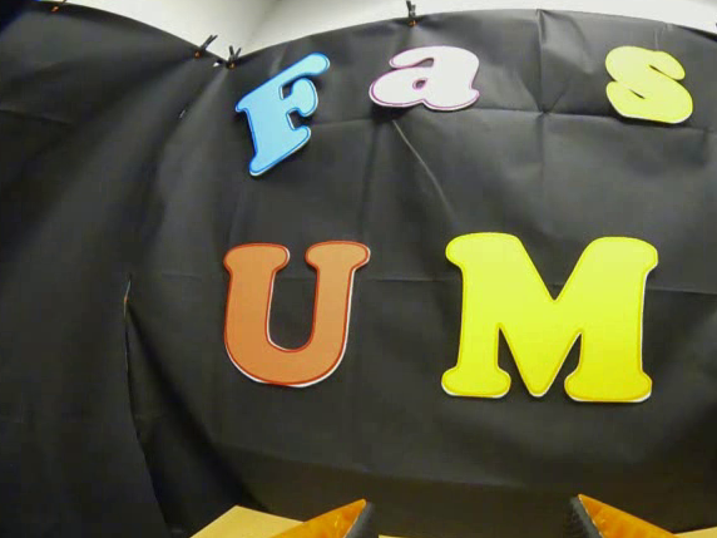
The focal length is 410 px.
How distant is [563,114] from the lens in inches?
24.57

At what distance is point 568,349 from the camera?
517 mm

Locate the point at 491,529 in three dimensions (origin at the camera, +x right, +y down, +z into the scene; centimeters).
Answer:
(19.5, 49.5, 50.3)

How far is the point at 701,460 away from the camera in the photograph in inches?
15.47

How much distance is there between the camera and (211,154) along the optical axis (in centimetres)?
84.2

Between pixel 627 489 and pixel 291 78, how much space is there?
117.2 centimetres

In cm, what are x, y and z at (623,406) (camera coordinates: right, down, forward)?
(39.1, 23.0, 46.2)

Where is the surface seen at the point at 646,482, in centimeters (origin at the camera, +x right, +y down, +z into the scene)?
(44.6, 38.6, 42.3)

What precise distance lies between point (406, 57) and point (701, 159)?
25.40 inches

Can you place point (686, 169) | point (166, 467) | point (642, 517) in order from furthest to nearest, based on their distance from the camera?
point (166, 467) > point (686, 169) > point (642, 517)

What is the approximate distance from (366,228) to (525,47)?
1.851 feet

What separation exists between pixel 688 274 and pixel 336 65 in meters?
0.872

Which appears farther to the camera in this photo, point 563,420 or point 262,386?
point 262,386

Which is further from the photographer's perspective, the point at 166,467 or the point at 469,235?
the point at 166,467

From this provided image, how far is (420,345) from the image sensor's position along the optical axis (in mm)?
612

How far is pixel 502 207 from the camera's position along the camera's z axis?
610 millimetres

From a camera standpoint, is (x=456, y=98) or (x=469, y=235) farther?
(x=456, y=98)

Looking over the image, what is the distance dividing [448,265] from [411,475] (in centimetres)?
39.7

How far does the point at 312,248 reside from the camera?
0.716 meters

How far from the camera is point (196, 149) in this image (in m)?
0.844

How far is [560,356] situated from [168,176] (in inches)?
35.74

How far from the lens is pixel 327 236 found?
2.353 ft

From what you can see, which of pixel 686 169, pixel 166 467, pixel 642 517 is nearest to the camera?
pixel 642 517
